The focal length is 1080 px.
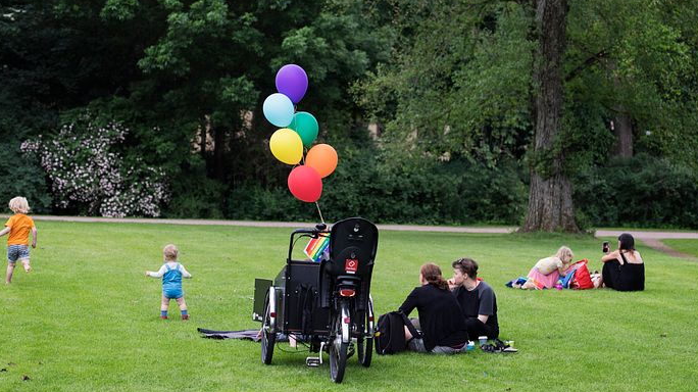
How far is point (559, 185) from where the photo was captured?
3167 cm

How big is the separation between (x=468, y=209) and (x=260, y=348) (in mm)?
31997

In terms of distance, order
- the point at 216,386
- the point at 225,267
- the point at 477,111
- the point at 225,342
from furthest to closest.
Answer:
the point at 477,111 > the point at 225,267 > the point at 225,342 > the point at 216,386

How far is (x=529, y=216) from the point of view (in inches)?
1262

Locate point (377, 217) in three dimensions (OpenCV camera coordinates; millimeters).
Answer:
(1076, 842, 41598)

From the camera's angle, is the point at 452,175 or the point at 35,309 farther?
the point at 452,175

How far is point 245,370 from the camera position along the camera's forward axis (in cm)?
996

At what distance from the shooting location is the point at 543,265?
17.8m

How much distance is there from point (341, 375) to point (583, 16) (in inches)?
915

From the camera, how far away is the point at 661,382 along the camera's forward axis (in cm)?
983

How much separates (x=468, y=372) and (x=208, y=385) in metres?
2.53

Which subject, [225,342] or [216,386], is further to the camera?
[225,342]

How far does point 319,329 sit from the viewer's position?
33.2ft

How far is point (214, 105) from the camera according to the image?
39.5 meters

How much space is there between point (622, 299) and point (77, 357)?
923 cm

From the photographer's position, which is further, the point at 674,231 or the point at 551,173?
the point at 674,231

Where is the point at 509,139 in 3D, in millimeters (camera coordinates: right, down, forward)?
(5548, -1955, 37485)

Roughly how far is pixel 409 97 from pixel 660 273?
12.7 m

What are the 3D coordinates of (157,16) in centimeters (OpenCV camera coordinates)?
(-679, -636, 3849)

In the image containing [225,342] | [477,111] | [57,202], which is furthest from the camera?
[57,202]

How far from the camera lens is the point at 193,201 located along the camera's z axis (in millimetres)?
39307

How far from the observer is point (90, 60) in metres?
41.3

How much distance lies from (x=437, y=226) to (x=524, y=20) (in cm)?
1250
